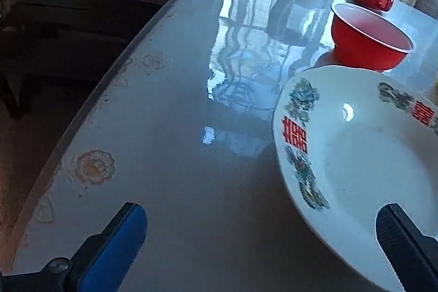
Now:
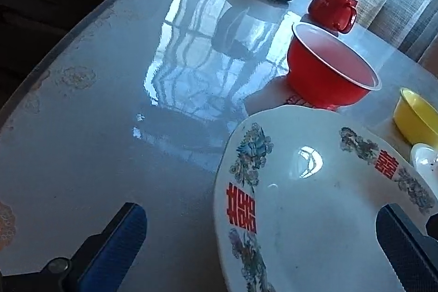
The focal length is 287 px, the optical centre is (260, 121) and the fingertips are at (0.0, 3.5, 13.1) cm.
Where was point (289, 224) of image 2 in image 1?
[336, 156]
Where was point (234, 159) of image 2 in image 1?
[287, 101]
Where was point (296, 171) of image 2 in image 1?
[341, 116]
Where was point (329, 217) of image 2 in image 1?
[372, 154]
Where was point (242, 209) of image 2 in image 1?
[295, 135]
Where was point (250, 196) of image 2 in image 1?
[302, 128]
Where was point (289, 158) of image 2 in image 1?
[334, 106]
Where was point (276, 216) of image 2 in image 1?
[325, 150]
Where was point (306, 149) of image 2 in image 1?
[349, 100]
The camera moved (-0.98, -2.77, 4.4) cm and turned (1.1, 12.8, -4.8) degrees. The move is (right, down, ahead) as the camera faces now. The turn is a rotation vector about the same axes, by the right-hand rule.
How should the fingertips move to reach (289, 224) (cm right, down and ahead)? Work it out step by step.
In image 1: (336, 156)
Lens distortion: small
Without the rotation = (336, 156) rotated by (-1.1, -12.8, 4.8) degrees = (267, 164)
Disparity in y = 164 - 224 = -60 px
Pixels from centre = 164 - 121 = 43 px
Depth = (focal length × move down - pixels from centre × move ahead) / disparity = (287 × (-2.77) - 43 × 4.4) / (-60) = (-794.99 - 189.2) / (-60) = -984.19 / (-60) = 16.4 cm
Right of the camera ≈ 1.8 cm
Down from the camera ≈ 6.2 cm
Offset = (right, down, depth) - fingertips = (1.8, 6.2, 16.4) - (0.0, 3.5, 13.1) = (1.8, 2.7, 3.3) cm
Between the fingers? no
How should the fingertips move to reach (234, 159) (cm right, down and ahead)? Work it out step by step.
In image 1: (287, 101)
Lens distortion: small
Without the rotation = (287, 101) rotated by (-1.1, -12.8, 4.8) degrees = (224, 106)
Disparity in y = 106 - 159 = -53 px
Pixels from centre = 106 - 121 = -15 px
Depth = (focal length × move down - pixels from centre × move ahead) / disparity = (287 × (-2.77) - (-15) × 4.4) / (-53) = (-794.99 - (-66)) / (-53) = -728.99 / (-53) = 13.8 cm
Right of the camera = (x - centre x) × depth / focal length = (234 - 260) × 13.8 / 287 = -1.3 cm
Down from the camera = (y - centre y) × depth / focal length = (159 - 121) × 13.8 / 287 = 1.8 cm
Offset = (right, down, depth) - fingertips = (-1.3, 1.8, 13.8) - (0.0, 3.5, 13.1) = (-1.3, -1.7, 0.7) cm
Between the fingers? maybe
